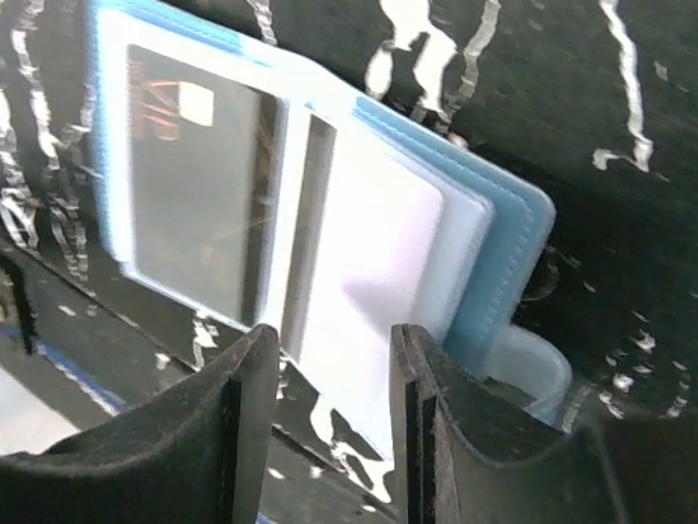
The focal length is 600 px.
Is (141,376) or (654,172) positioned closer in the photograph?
(654,172)

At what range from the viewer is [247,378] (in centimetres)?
10.3

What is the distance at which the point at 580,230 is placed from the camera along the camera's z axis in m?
0.138

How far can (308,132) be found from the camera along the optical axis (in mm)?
154

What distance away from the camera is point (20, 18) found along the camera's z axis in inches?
9.20

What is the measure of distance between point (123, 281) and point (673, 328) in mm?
224

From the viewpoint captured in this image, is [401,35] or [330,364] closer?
[401,35]

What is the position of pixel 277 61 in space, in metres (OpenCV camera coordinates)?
(-0.019, -0.054, 0.160)

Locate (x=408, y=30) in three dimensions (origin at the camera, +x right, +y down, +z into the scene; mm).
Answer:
(14, -56, 143)

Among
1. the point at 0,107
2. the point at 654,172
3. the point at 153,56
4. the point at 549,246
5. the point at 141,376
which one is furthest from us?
the point at 141,376

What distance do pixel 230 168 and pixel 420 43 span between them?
66mm

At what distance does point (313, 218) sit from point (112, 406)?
0.756 feet

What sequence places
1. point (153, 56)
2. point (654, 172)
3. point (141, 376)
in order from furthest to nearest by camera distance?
point (141, 376) > point (153, 56) > point (654, 172)

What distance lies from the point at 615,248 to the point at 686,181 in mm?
21

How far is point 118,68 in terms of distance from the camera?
0.179m

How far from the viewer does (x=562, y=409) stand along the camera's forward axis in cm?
16.2

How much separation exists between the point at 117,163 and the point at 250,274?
5.9 centimetres

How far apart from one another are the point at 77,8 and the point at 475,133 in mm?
155

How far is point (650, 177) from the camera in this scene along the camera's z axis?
124 mm

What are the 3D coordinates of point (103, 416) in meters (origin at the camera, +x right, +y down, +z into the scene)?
(-0.142, 0.089, 0.346)

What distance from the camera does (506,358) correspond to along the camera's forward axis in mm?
150

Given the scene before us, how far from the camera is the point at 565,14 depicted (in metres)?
0.121

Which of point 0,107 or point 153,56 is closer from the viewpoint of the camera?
point 153,56
